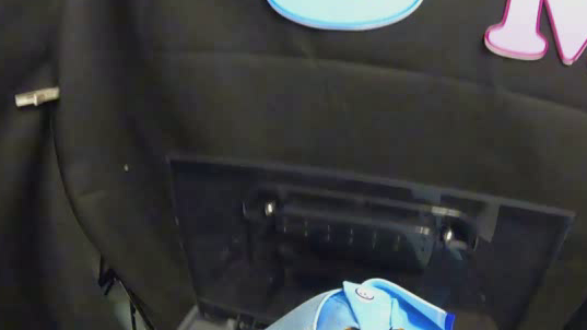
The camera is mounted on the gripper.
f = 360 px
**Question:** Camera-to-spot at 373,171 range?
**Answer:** Approximately 64.9 centimetres.

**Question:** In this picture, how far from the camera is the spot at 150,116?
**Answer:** About 72.2 centimetres.

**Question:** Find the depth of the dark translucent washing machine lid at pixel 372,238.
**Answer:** That's 28.3 centimetres.

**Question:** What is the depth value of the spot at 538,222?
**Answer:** 24.5 centimetres.

